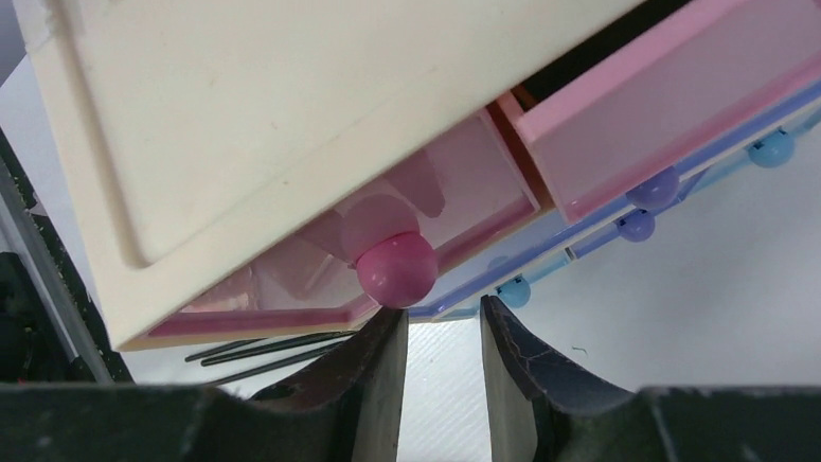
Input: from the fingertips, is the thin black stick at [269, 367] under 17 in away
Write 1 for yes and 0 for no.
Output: 1
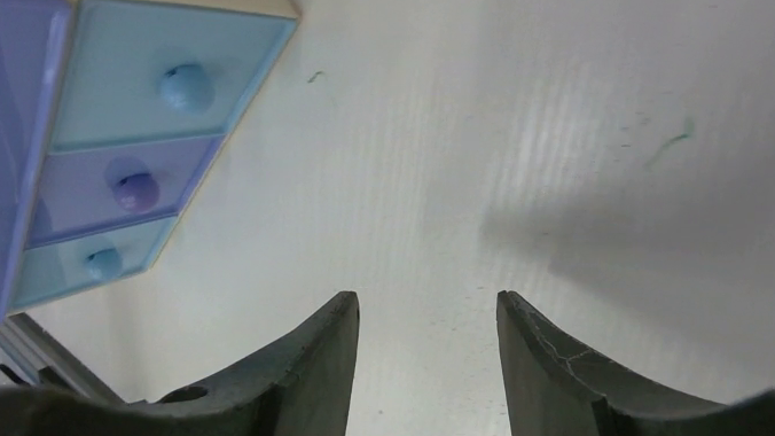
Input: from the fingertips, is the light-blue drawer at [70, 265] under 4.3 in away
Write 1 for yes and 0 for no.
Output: 0
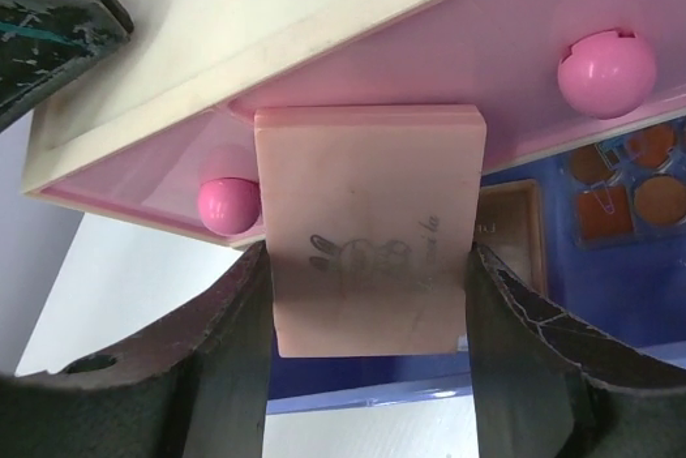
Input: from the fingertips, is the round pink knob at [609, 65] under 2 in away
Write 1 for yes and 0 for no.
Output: 0
